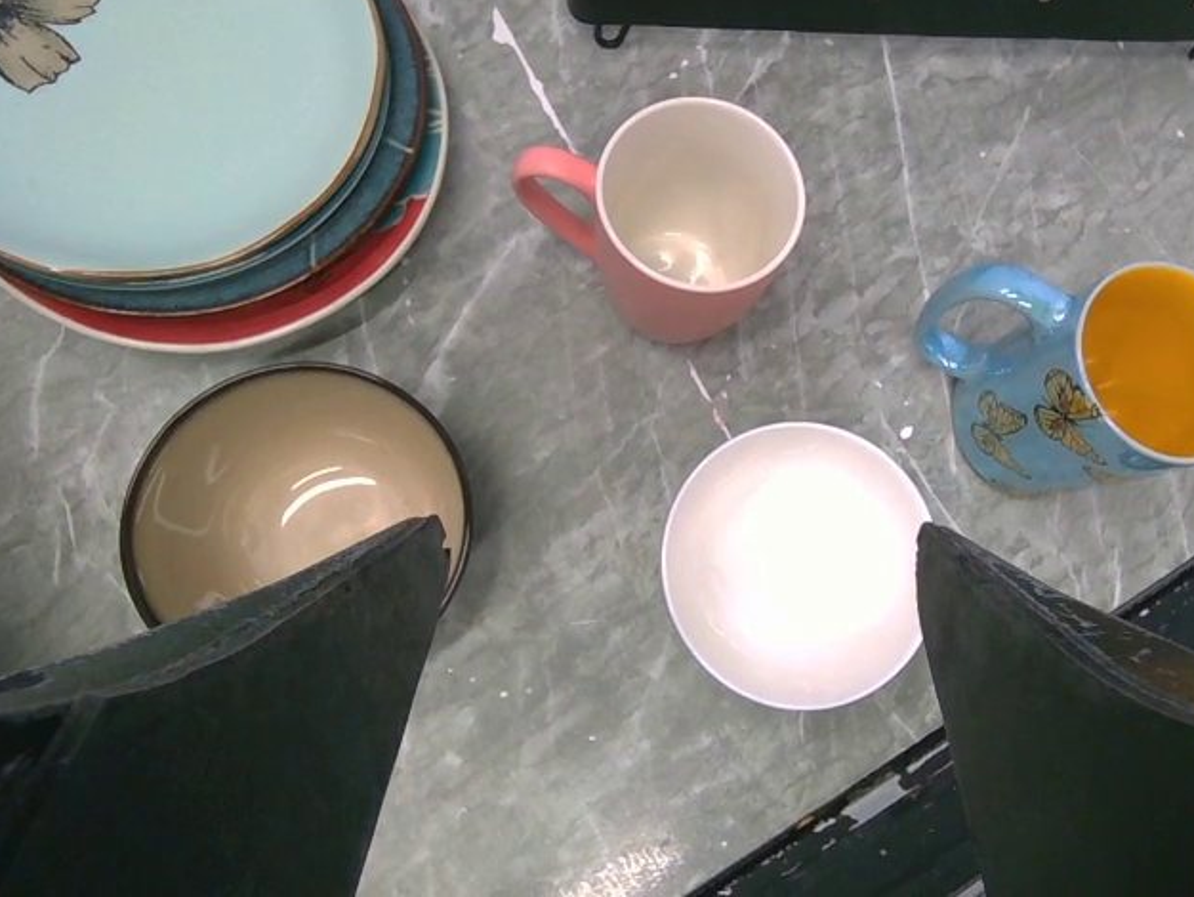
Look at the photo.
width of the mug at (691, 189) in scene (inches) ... 3.4
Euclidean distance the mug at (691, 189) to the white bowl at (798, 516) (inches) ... 6.1
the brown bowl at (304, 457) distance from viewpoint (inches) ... 13.4
